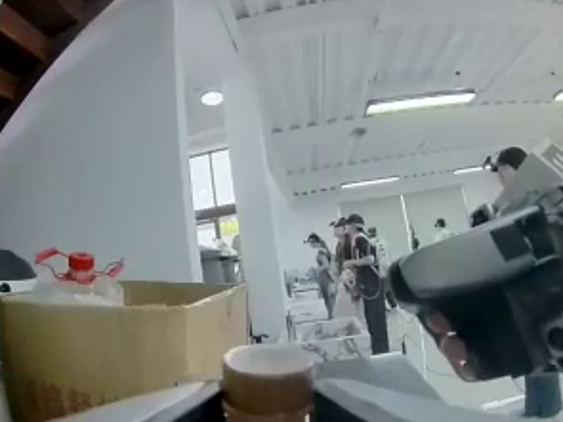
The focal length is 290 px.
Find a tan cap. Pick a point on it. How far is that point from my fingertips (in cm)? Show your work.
Where the fingertips would meet: at (287, 380), depth ≈ 11.0 cm
Tan cap: at (266, 380), depth ≈ 9.7 cm
Ahead = object depth - fingertip depth = 9.7 - 11.0 = -1.3 cm
Right of the fingertips ≈ -0.9 cm
Down from the fingertips ≈ -0.6 cm
Distance = √(ahead² + right² + down²) = √((-1.3)² + (-0.9)² + (-0.6)²) = 1.7 cm
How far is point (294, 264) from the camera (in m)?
5.066
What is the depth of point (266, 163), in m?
2.104
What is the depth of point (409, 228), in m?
4.829
